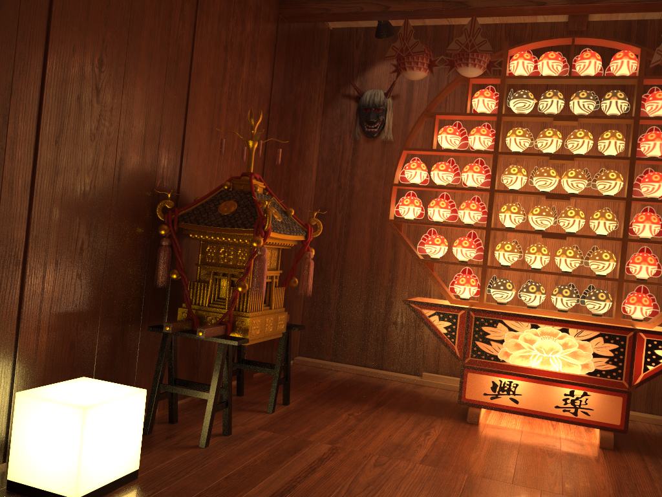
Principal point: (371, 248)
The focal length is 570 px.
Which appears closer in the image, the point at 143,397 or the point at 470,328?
the point at 143,397

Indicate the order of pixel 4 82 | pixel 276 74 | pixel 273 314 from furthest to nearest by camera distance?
1. pixel 276 74
2. pixel 273 314
3. pixel 4 82

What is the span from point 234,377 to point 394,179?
1544mm

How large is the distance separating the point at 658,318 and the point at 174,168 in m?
2.59

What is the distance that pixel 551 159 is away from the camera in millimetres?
3215

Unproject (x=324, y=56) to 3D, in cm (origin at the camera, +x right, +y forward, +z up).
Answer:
(-35, 426, 143)

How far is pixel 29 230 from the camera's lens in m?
2.01

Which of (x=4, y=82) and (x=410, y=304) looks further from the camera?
(x=410, y=304)

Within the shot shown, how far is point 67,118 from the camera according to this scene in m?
2.12

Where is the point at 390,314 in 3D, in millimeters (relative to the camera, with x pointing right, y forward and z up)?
(143, 4115, -477)

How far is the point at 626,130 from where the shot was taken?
12.1 ft

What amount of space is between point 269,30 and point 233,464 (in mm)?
2494

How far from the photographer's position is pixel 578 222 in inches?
124

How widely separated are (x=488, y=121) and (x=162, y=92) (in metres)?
2.22

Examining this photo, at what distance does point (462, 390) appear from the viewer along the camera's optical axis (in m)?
3.20

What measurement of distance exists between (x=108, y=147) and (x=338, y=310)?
2.25 metres

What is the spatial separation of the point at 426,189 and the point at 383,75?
3.88ft

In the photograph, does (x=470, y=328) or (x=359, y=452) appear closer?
(x=359, y=452)

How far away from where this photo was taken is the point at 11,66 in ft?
6.22

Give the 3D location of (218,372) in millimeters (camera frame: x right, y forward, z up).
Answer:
(-645, 2420, -524)

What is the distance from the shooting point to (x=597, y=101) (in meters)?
3.23

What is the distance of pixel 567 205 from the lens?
3772 millimetres

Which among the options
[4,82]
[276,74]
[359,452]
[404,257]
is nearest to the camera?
[4,82]
